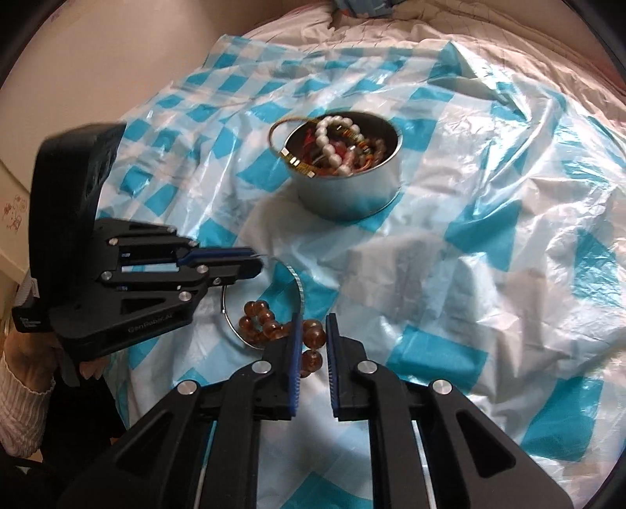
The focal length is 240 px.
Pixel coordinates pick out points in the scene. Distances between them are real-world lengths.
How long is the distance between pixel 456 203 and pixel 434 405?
0.15 m

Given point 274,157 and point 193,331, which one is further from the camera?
point 274,157

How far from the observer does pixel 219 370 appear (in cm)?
15.0

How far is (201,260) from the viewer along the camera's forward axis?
14.5cm

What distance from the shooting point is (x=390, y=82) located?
29.1cm

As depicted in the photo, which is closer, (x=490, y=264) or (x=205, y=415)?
(x=205, y=415)

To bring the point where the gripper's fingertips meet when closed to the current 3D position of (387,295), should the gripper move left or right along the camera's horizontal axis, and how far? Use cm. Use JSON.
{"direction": "right", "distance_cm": 4.4}

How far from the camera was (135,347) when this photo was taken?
0.17m

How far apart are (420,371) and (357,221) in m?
0.12

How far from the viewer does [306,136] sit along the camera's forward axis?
195 mm

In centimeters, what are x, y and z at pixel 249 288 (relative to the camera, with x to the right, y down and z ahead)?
(-5.2, 2.0, 18.7)

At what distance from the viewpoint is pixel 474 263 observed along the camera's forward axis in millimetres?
129

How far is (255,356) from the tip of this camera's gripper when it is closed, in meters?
0.06

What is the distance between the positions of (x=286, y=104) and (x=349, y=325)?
361 millimetres

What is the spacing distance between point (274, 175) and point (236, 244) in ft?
0.27

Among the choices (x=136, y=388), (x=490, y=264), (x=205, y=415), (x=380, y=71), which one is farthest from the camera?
(x=380, y=71)

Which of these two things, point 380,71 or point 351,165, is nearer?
point 351,165

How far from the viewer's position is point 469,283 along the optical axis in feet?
0.41

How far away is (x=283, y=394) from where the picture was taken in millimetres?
70

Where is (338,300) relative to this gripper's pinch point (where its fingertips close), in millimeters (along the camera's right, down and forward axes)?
(15, -11, 31)

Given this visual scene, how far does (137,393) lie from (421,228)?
0.863 ft

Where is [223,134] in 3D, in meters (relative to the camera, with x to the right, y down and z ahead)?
(-0.125, -0.177, 0.282)

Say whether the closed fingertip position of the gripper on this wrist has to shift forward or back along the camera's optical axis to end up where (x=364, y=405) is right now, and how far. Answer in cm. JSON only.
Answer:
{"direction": "back", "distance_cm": 6.3}

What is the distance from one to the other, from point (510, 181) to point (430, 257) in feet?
0.37

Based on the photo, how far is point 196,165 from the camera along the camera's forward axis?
1.024 feet

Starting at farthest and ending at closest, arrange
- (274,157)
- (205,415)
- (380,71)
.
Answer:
(380,71), (274,157), (205,415)

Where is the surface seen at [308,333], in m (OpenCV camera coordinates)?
(-0.003, 0.038, 0.125)
